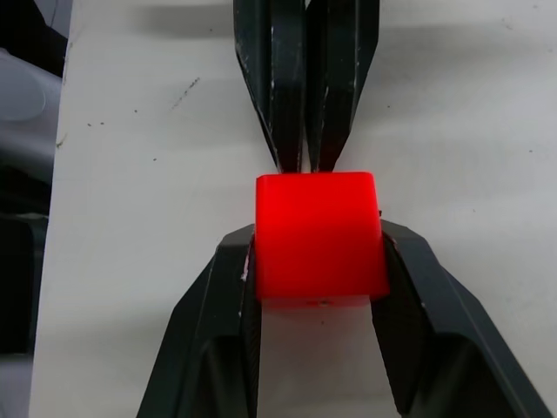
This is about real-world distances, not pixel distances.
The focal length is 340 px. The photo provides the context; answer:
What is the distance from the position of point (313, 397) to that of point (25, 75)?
35.6 cm

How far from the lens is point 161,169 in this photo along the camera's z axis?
0.110 metres

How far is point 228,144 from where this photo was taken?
0.375 feet

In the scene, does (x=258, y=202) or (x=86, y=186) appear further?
(x=86, y=186)

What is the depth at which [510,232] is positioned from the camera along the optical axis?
10.6 cm

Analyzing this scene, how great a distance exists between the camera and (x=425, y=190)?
0.110m

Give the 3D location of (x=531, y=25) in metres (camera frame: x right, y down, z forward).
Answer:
(0.104, -0.074, 0.138)

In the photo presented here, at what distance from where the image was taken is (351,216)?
0.251ft

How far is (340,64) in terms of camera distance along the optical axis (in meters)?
0.082

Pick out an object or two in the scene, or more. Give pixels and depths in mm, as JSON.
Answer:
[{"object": "red block", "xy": [318, 238], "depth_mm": 75}]

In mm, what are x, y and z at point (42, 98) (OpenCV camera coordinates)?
(-204, -93, 290)

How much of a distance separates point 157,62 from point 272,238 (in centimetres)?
9.0

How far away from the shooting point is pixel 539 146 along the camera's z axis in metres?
0.119

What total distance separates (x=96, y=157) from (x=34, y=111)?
23.8 cm

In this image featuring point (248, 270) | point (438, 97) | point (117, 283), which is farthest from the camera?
point (438, 97)

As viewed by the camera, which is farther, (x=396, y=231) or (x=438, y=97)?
(x=438, y=97)

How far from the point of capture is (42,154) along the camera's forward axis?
28.7cm

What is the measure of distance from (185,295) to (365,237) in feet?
0.131
